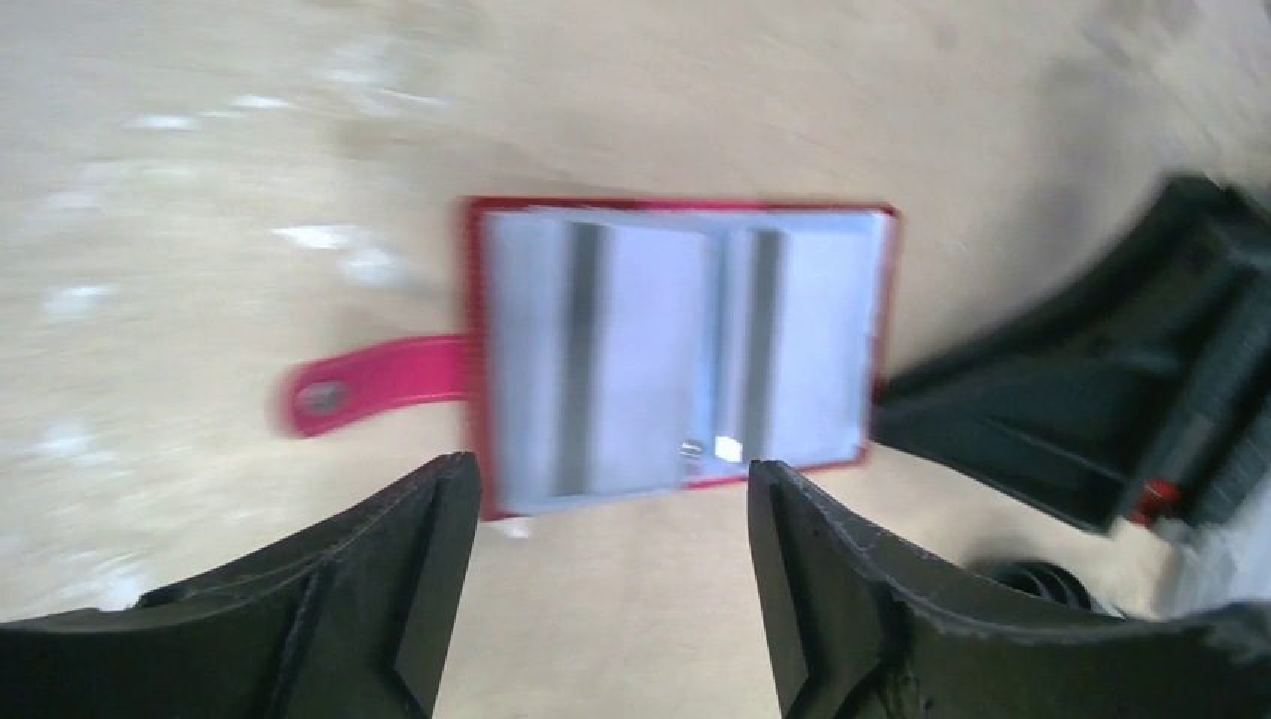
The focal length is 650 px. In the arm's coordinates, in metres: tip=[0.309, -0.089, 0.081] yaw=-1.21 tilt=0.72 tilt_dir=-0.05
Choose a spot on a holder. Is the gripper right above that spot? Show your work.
Holder: pixel (477, 360)
Where the gripper would land: (556, 409)
Error right in the picture ~ -0.023 m
Error up in the picture ~ 0.014 m
Picture right, in the arm's axes = (cos(yaw), sin(yaw)) = (cos(-1.21), sin(-1.21)) = (0.353, -0.936)
Picture up, in the arm's axes = (-sin(yaw), cos(yaw)) = (0.936, 0.353)
Move = error right * picture right + error up * picture up = -0.023 * (0.353, -0.936) + 0.014 * (0.936, 0.353) = (0.005, 0.026) m
Target = tip + move = (0.309, -0.089) + (0.005, 0.026) = (0.314, -0.063) m
Distance to move = sqrt(0.005**2 + 0.026**2) = 0.026 m
Lined up (within 0.02 m)? 0.026 >= 0.02, so no
